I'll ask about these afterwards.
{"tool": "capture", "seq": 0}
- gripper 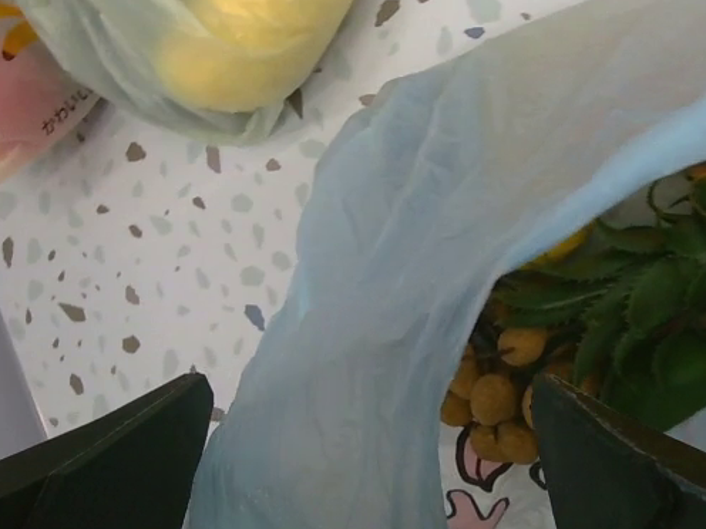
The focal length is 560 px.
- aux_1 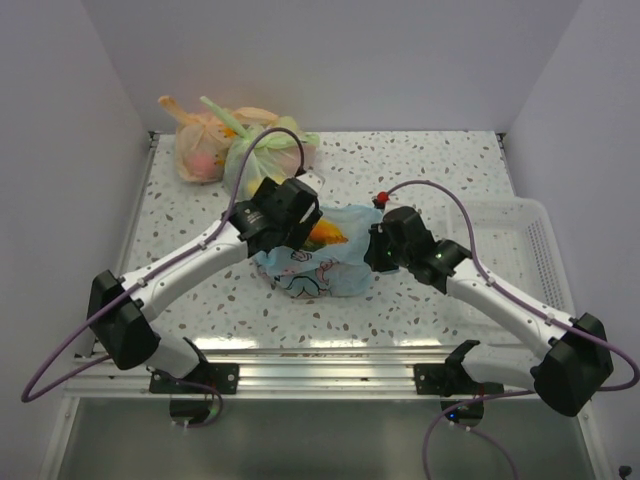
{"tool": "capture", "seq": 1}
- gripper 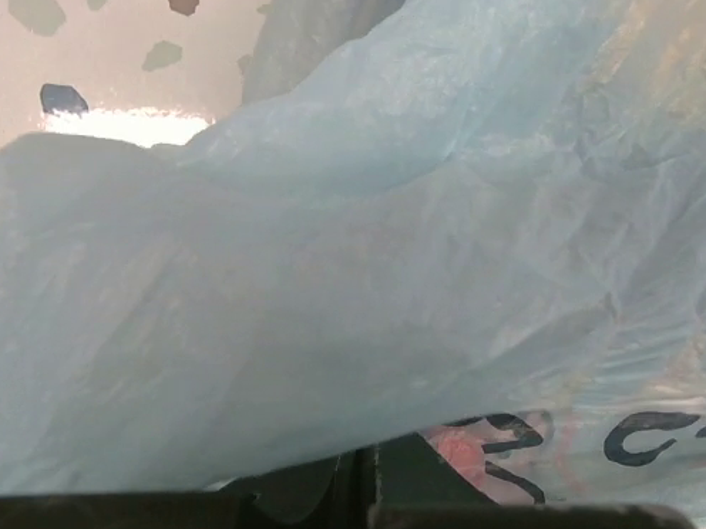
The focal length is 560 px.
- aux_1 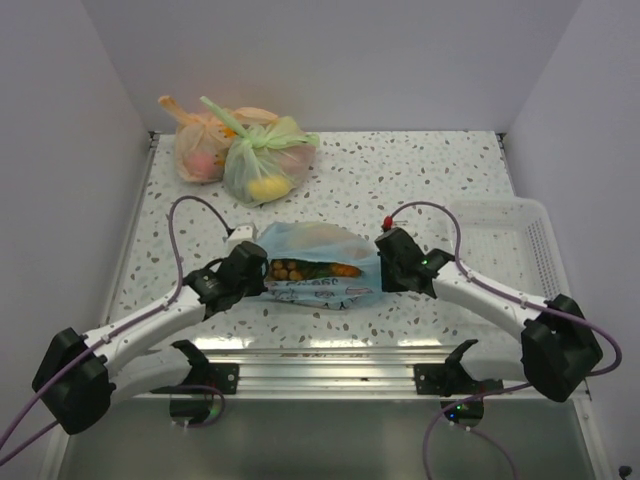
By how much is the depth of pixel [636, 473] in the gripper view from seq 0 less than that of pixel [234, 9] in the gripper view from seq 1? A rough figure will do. 12 cm.
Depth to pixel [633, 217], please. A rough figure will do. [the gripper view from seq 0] Approx. 23 cm.
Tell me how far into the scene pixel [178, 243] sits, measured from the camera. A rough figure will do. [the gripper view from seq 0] Approx. 42 cm.
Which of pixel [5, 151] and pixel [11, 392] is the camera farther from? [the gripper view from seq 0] Pixel [11, 392].
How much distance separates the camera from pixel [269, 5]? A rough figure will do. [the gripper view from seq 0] Approx. 28 cm.
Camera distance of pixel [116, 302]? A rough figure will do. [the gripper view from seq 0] Approx. 45 cm.
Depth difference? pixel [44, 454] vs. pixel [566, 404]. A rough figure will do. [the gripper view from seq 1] Approx. 3 cm.
